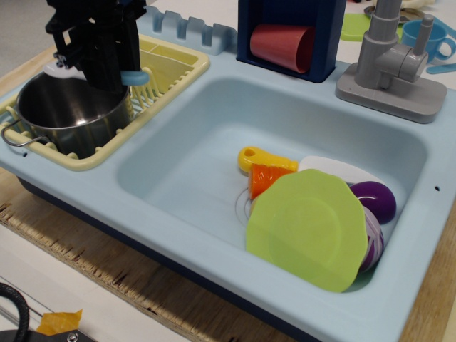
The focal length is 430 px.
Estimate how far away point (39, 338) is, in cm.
25.3
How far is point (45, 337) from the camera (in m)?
0.253
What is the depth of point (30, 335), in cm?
25.4
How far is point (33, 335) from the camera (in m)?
0.254
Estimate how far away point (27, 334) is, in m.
0.254
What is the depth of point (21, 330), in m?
0.256
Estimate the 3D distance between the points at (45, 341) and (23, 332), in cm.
1.5
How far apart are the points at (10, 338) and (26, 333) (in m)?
0.009
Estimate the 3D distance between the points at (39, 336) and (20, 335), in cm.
1.2
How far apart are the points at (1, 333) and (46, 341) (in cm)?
2.8
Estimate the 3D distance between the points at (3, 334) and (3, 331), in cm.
0.2
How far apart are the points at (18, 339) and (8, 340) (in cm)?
0.6
